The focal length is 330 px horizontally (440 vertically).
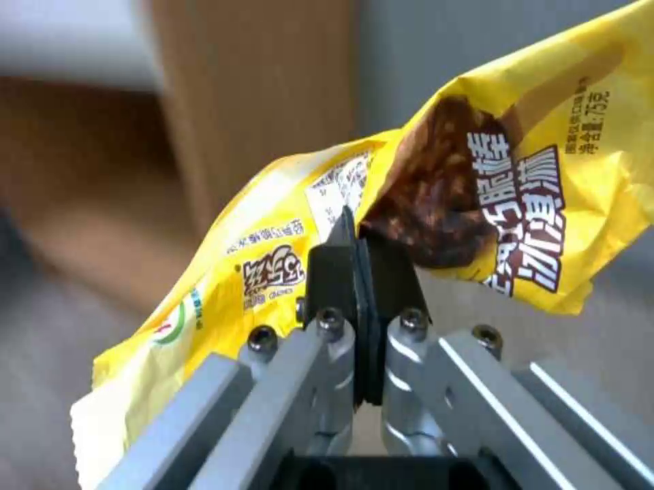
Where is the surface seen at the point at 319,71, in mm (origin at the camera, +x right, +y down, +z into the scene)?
(-9, -124, 316)

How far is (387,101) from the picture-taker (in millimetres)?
381

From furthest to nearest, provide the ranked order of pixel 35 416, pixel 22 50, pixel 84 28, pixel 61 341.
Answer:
pixel 61 341 > pixel 35 416 > pixel 22 50 > pixel 84 28

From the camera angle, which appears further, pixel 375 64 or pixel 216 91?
pixel 375 64

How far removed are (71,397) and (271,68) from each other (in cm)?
29.2

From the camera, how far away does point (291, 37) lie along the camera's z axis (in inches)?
10.61

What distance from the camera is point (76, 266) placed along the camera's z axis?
35.9cm

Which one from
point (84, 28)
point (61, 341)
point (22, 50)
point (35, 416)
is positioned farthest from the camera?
point (61, 341)

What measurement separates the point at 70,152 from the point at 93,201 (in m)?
0.051

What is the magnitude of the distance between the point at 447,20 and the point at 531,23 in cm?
7.3

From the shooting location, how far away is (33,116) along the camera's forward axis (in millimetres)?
377

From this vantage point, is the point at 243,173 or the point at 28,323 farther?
the point at 28,323

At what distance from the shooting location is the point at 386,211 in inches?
5.10

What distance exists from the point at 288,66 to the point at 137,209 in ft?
0.855

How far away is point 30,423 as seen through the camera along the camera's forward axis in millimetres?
287

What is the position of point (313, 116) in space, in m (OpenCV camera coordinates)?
(-0.014, -0.092, 0.318)

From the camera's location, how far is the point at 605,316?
1.040 ft

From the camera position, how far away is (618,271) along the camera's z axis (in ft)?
1.068

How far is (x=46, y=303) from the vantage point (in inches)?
15.52

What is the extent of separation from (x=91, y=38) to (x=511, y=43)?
12.89 inches

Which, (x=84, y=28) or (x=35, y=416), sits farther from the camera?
(x=35, y=416)

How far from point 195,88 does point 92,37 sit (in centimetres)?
5.3

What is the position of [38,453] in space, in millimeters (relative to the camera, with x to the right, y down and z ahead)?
(-236, 128, 269)
